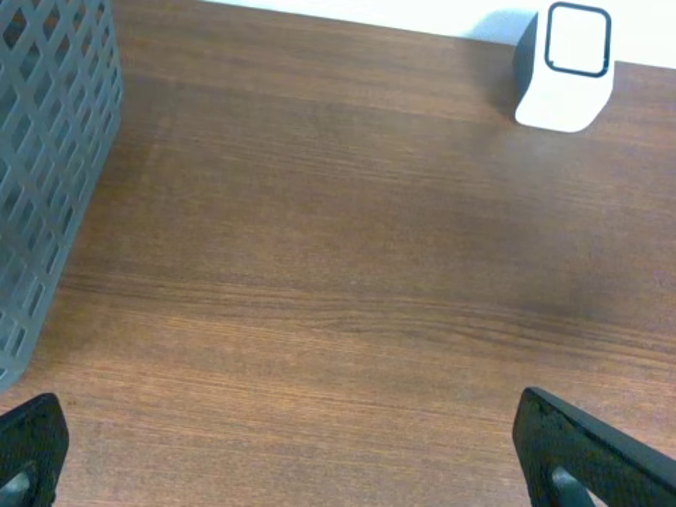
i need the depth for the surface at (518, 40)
63.1 centimetres.

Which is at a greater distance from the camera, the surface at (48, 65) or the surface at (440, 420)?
The surface at (440, 420).

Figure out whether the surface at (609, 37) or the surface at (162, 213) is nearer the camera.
The surface at (162, 213).

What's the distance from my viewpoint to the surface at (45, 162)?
30.1 centimetres.

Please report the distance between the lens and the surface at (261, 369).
39.0 centimetres.

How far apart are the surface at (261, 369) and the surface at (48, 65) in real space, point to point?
27.8 centimetres.

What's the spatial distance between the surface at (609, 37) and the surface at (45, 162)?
59.0 centimetres.

